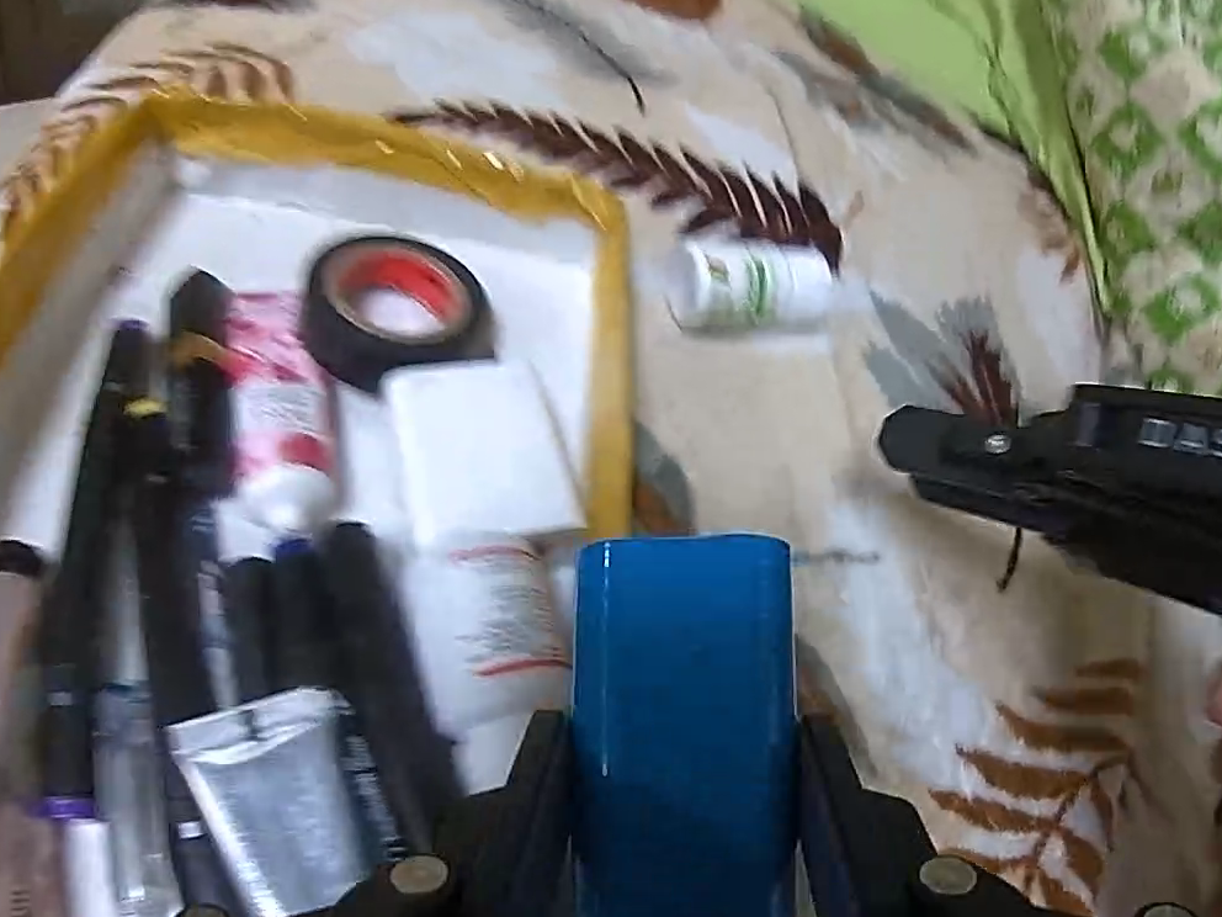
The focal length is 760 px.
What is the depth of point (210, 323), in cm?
18.6
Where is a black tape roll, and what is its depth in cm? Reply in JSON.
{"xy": [380, 264], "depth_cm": 22.5}
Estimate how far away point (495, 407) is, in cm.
20.2
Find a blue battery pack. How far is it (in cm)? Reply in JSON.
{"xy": [680, 625], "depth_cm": 11.4}
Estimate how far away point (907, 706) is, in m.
0.231
